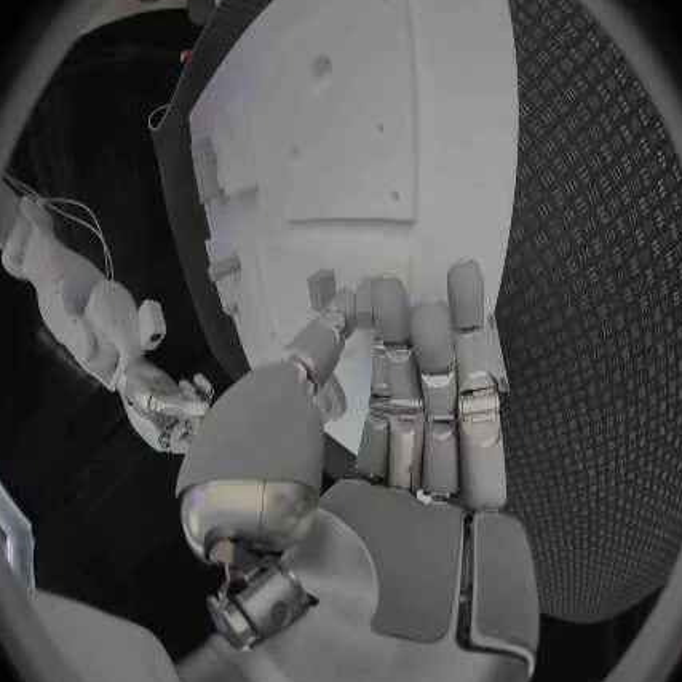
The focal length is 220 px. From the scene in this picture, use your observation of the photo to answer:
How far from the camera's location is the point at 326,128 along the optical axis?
116 millimetres

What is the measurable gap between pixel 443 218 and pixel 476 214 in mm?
18

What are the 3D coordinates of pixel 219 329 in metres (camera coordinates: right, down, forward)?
(-0.298, -0.025, 0.489)

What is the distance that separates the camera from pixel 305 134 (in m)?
0.126

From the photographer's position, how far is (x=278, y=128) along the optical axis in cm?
13.9

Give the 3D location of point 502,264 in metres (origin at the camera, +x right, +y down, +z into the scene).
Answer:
(0.084, -0.034, 0.093)

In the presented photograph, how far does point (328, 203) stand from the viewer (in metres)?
0.138

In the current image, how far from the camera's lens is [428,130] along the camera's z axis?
0.089 metres

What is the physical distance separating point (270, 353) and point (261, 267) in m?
0.117

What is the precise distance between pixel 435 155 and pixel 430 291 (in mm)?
63

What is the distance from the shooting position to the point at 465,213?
0.096 meters

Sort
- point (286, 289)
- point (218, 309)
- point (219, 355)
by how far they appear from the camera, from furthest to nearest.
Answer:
point (219, 355), point (218, 309), point (286, 289)

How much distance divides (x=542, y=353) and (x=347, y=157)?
151 mm

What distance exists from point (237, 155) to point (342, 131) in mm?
112

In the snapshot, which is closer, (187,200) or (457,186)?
(457,186)

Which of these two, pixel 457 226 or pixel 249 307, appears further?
pixel 249 307

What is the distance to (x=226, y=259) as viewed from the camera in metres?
0.227

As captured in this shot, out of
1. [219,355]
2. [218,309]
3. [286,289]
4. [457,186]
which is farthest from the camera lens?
[219,355]

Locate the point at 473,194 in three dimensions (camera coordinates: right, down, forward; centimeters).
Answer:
(6.6, -6.1, 8.9)

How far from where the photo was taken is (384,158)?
10.5 centimetres

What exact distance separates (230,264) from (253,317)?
0.069 meters

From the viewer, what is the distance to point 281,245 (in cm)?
19.4
